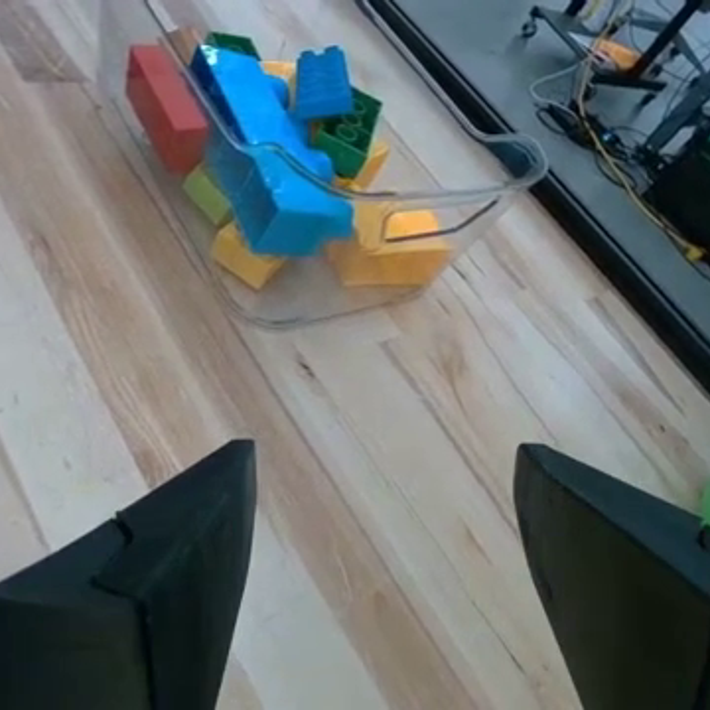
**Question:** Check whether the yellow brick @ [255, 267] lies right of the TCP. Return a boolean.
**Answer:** false

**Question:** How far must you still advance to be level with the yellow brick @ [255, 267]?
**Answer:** about 0.242 meters

